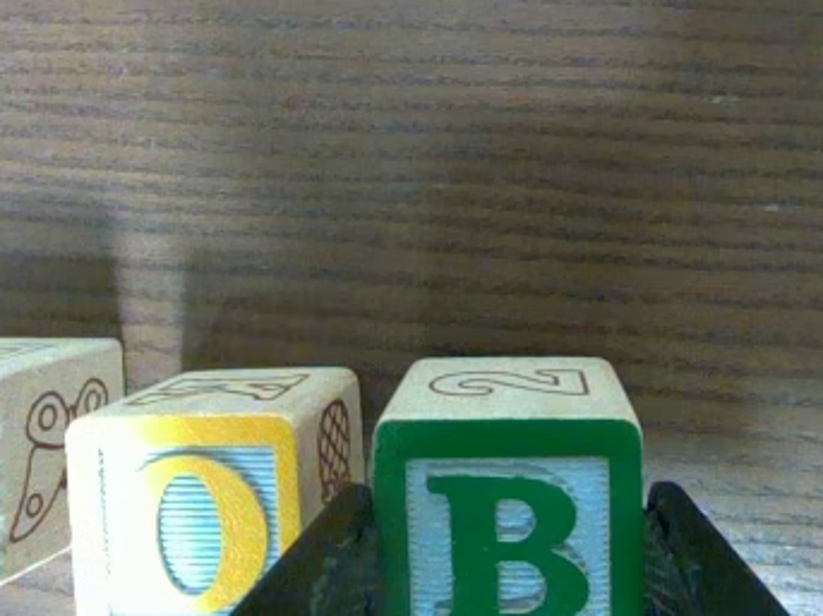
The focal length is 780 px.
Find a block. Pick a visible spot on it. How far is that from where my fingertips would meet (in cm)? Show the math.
Where the fingertips would meet: at (488, 532), depth: about 9.5 cm
Block: at (507, 439), depth: about 8.3 cm
Ahead = object depth - fingertip depth = 8.3 - 9.5 = -1.2 cm
Right of the fingertips: about 0.2 cm
Down from the fingertips: about -1.4 cm
Distance = sqrt(ahead^2 + right^2 + down^2) = sqrt((-1.2)^2 + 0.2^2 + (-1.4)^2) = 1.9 cm
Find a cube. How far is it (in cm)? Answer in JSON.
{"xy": [209, 463], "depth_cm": 9.4}
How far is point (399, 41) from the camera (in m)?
0.119
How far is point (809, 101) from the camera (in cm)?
11.4
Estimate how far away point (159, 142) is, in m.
0.123
